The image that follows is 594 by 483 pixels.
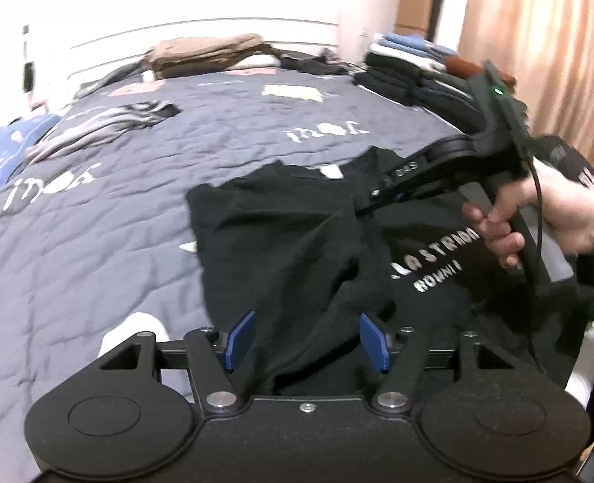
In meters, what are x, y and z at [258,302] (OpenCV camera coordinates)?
(-0.031, 0.048, 0.225)

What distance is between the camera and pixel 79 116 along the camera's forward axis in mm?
763

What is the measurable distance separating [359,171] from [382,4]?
2142 mm

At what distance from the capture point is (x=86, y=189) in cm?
36.8

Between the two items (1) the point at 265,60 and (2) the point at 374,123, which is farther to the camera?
(1) the point at 265,60

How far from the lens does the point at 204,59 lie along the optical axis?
1.15 meters

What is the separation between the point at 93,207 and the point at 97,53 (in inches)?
58.83

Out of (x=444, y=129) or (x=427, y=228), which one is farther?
(x=444, y=129)

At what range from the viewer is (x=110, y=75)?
1106mm

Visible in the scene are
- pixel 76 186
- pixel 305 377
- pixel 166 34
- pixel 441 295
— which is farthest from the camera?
pixel 166 34

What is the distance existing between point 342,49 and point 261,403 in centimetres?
224.2

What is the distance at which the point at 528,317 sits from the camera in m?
0.23

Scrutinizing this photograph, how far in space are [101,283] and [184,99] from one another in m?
0.76

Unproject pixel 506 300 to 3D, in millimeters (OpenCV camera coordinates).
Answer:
(223, 63, 248)

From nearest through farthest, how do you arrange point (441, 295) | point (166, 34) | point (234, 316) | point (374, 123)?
point (234, 316), point (441, 295), point (374, 123), point (166, 34)

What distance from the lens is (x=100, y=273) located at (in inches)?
9.95

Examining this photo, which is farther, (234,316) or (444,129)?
(444,129)

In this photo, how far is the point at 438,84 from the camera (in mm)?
777

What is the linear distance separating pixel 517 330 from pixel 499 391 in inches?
9.71

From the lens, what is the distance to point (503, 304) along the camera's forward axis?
9.66 inches

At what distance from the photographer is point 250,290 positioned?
0.23 metres

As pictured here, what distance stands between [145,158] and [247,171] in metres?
0.20

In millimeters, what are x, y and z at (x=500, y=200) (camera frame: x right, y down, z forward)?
(161, -33, 189)
